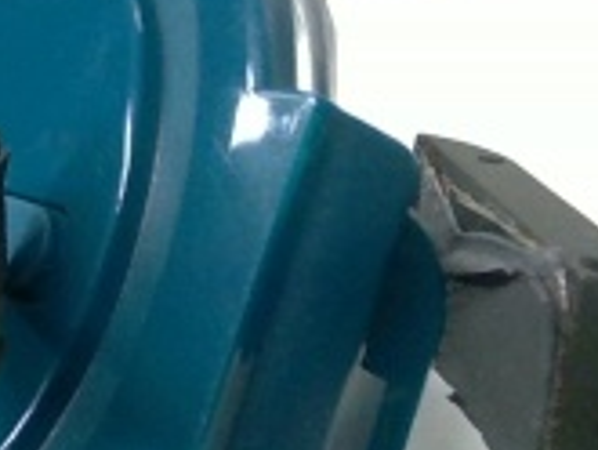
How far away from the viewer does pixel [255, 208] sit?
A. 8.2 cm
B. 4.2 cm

A.

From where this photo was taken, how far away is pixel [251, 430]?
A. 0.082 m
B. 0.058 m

A.

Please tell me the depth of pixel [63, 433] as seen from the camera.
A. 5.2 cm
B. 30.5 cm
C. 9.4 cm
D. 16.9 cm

C.

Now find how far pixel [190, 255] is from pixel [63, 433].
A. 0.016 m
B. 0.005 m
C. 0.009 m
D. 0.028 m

D.

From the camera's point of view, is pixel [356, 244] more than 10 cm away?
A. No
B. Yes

A.

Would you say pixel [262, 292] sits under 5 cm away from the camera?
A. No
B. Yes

A.

